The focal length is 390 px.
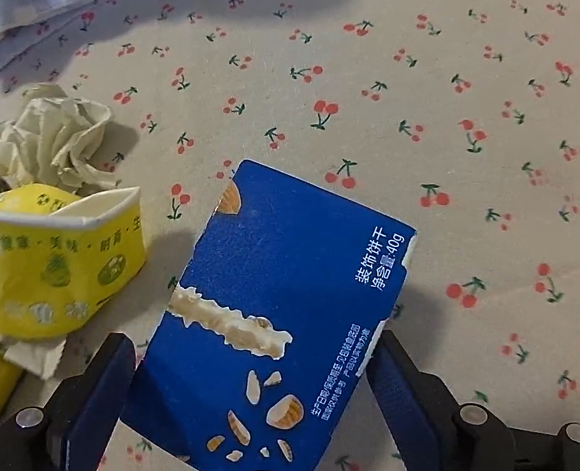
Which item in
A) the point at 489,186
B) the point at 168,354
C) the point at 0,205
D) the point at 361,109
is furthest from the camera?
the point at 361,109

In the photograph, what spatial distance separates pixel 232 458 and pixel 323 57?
0.196 meters

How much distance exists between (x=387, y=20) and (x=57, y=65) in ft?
0.794

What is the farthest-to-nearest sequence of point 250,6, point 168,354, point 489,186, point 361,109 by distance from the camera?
point 250,6, point 361,109, point 489,186, point 168,354

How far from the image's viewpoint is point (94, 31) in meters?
0.250

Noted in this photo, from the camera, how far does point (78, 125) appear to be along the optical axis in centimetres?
18.9

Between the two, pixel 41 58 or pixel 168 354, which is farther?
pixel 41 58

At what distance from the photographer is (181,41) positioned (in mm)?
225

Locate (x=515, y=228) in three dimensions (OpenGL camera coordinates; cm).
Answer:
(10.3, 0.3, -15.9)

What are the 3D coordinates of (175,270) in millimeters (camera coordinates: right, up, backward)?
(-54, -17, -180)

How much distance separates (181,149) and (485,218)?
0.155 metres

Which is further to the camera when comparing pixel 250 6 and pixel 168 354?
pixel 250 6

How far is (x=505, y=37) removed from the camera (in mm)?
188

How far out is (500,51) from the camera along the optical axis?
0.610ft

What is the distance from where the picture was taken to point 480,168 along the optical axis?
170 millimetres

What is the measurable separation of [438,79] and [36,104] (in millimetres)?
216

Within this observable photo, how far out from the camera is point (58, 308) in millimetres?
152

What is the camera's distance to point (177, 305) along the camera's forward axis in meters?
0.104

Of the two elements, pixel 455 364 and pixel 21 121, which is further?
pixel 21 121

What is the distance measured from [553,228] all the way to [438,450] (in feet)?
0.452

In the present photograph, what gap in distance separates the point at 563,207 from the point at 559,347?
66 millimetres

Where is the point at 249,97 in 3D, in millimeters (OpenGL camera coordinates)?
(-21, 75, -202)

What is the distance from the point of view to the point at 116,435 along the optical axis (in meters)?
0.160
